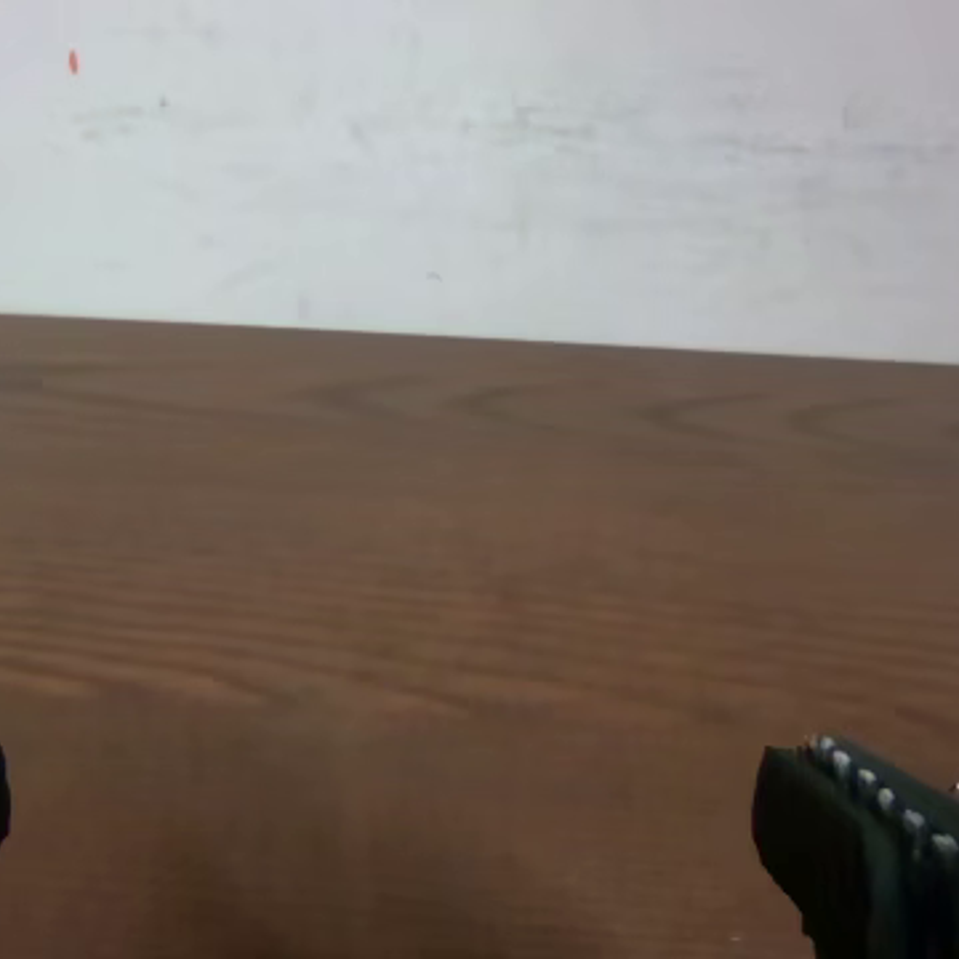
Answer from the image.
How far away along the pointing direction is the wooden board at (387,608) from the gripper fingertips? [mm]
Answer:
231
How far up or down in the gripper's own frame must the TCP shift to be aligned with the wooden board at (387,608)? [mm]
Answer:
135 down
